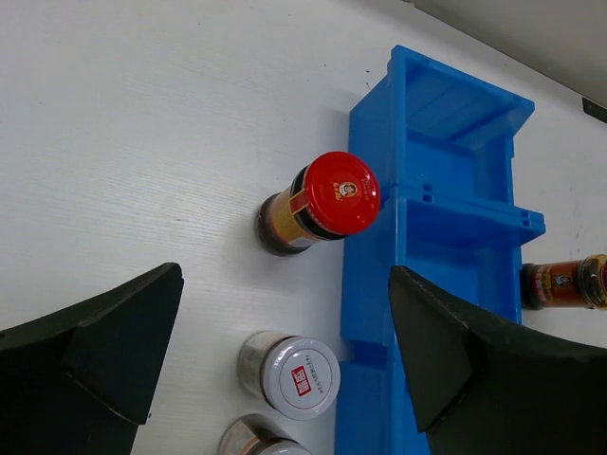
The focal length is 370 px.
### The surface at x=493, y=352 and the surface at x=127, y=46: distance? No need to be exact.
approx 42 centimetres

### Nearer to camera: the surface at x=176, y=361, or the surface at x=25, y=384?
The surface at x=25, y=384, I think.

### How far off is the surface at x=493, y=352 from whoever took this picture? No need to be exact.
That's 7 centimetres.

